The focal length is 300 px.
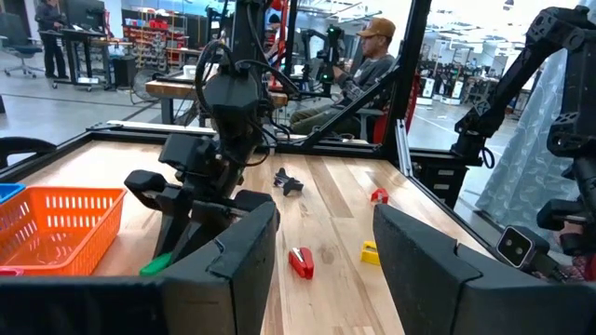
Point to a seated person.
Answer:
(361,71)

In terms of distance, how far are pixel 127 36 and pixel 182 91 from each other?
3308 mm

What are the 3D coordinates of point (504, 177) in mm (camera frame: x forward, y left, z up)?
(2505, -1709, -58)

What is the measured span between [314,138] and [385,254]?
0.695 m

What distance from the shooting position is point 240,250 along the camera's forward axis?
7.0 cm

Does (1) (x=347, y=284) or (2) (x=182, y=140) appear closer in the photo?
(2) (x=182, y=140)

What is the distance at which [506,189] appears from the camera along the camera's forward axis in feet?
8.145

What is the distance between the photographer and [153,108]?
144.65 inches

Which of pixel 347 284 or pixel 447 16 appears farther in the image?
pixel 447 16

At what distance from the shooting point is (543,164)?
2231 mm

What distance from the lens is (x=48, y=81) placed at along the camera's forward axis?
186.15 inches

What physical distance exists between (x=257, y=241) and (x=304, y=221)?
40.2 cm

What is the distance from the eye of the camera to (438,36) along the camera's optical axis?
375.5cm

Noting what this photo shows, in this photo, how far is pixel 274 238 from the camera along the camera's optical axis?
0.098 m

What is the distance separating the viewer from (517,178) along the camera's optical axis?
235.9 centimetres

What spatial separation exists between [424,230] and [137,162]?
0.643 m

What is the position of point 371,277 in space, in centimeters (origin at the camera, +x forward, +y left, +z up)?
(36.7, -8.6, -13.1)

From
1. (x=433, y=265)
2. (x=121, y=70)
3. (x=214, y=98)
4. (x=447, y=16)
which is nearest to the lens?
(x=433, y=265)
